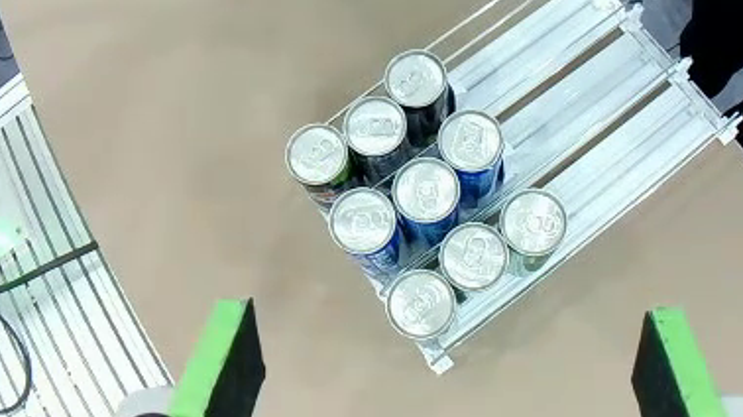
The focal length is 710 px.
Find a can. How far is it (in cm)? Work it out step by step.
Location: (427, 185)
Edge pixels: (396, 202), (457, 202)
Span in pixels = 457 - 396 = 61 px
True span ≈ 4.6 cm
Depth = focal length × true span / span in pixels = 710 × 4.6 / 61 = 53.5 cm
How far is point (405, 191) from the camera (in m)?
0.534
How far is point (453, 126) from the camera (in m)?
0.551
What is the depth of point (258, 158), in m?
0.699
